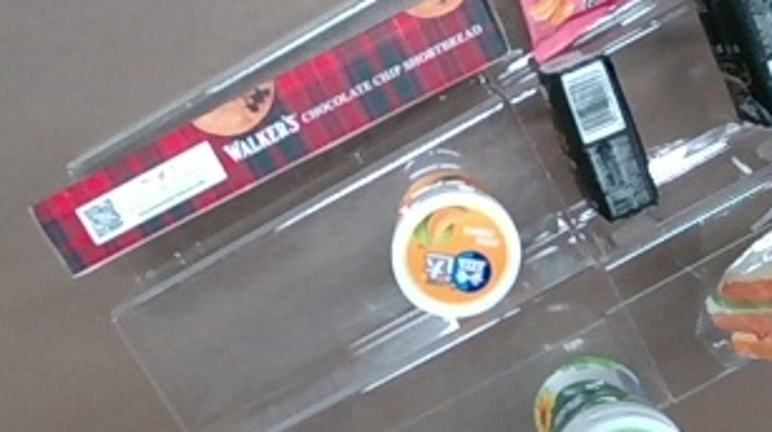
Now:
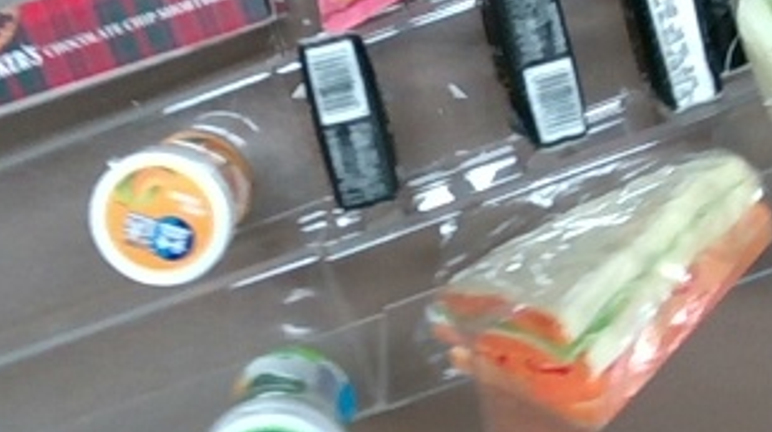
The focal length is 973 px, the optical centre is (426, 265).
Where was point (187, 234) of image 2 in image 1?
[483, 265]
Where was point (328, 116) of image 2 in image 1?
[588, 135]
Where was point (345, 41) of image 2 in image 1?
[596, 62]
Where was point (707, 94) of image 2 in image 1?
out of view
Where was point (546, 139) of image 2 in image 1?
out of view
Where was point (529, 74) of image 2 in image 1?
out of view
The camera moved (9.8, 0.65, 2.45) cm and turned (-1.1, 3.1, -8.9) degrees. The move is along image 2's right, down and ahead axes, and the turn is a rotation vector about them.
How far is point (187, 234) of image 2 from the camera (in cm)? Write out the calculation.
Same point in image 1: (483, 265)
Lens distortion: small
With the camera's turn undone = (483, 265) rotated by (1.1, -3.1, 8.9) degrees = (431, 251)
Parallax in x = 431 - 187 = 244 px
Pixels from centre = 431 - 426 = 5 px
Depth = (focal length × move right - pixels from centre × move ahead) / parallax = (973 × 9.8 - 5 × 2.45) / 244 = (9535.4 - 12.25) / 244 = 9523.15 / 244 = 39.0 cm
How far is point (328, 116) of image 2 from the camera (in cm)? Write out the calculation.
Same point in image 1: (588, 135)
Lens distortion: small
With the camera's turn undone = (588, 135) rotated by (1.1, -3.1, 8.9) degrees = (554, 140)
Parallax in x = 554 - 328 = 226 px
Pixels from centre = 554 - 426 = 128 px
Depth = (focal length × move right - pixels from centre × move ahead) / parallax = (973 × 9.8 - 128 × 2.45) / 226 = (9535.4 - 313.6) / 226 = 9221.8 / 226 = 40.8 cm
